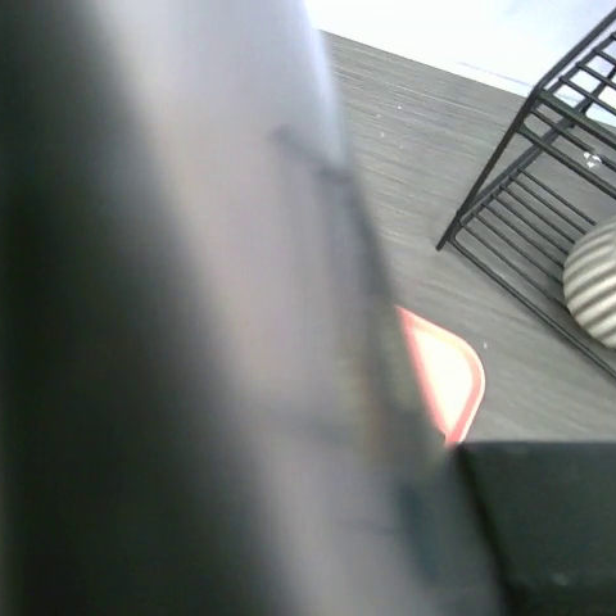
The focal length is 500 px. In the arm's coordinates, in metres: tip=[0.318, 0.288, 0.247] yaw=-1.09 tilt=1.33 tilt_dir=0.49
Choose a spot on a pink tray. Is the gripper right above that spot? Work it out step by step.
Pink tray: at (448, 365)
Spot straight below the gripper: (261, 475)
Offset right in the image: about 0.141 m
Offset up in the image: about 0.079 m
Image right, in the arm's axes = (cos(yaw), sin(yaw)) = (cos(-1.09), sin(-1.09)) = (0.462, -0.887)
Image up, in the arm's axes = (-sin(yaw), cos(yaw)) = (0.887, 0.462)
Move = offset right * image right + offset up * image up = 0.141 * (0.462, -0.887) + 0.079 * (0.887, 0.462) = (0.135, -0.089) m
Target = tip + move = (0.318, 0.288) + (0.135, -0.089) = (0.453, 0.199) m
Length of the move = sqrt(0.135^2 + (-0.089)^2) = 0.162 m
Lined up (within 0.02 m)? 0.162 >= 0.02, so no
